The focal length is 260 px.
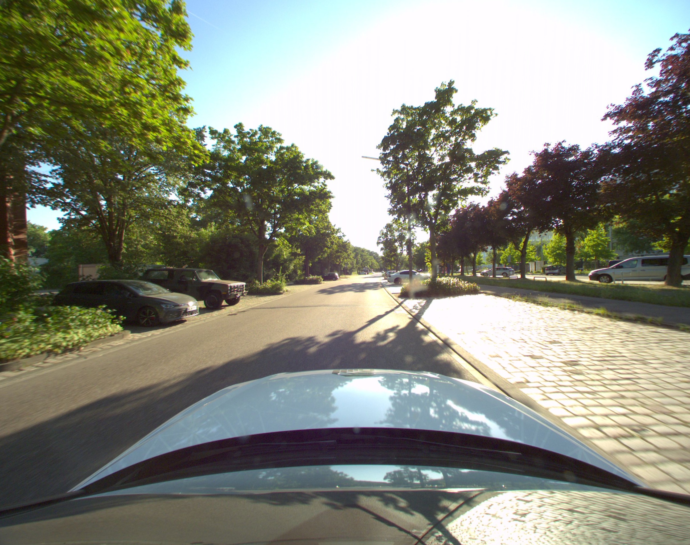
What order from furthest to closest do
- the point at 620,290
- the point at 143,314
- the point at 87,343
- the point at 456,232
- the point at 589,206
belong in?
the point at 456,232, the point at 589,206, the point at 620,290, the point at 143,314, the point at 87,343

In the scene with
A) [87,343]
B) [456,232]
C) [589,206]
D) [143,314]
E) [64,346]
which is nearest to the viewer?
[64,346]

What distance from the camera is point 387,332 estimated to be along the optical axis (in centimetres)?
665

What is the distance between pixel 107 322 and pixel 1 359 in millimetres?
1950

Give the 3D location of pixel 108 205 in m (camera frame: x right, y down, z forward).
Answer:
(-12.95, -3.46, 13.84)

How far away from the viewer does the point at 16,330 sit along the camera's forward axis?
5162 mm

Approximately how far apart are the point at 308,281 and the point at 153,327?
91.0 feet

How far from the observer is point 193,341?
246 inches

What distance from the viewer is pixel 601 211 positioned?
18750 millimetres

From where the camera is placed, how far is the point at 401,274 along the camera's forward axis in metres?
27.6

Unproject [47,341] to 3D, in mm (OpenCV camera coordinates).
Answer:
(-6093, 1411, 5202)

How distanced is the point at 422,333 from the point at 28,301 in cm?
890

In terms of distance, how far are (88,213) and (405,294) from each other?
80.6ft

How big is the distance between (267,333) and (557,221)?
21.7 meters

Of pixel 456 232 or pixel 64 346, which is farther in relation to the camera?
pixel 456 232

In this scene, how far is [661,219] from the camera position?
12.6m

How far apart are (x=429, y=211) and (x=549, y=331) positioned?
10.7 m

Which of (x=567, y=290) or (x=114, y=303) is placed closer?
(x=114, y=303)

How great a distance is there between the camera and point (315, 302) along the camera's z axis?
1357cm

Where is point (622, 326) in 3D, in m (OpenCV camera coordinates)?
(6.22, 1.25, 5.89)

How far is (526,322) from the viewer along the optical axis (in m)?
6.79

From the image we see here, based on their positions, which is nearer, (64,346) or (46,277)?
(64,346)

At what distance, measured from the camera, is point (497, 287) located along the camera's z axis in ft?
54.2
